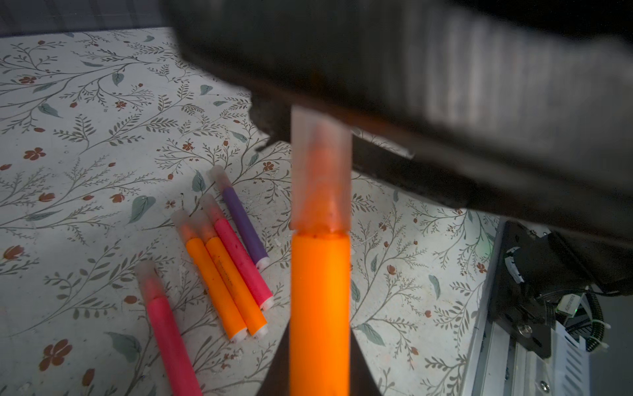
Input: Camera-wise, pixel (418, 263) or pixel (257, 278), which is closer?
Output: Pixel (257, 278).
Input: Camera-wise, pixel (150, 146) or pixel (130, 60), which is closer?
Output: Pixel (150, 146).
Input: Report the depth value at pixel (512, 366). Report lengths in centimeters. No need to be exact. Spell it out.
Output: Twenty-four centimetres.
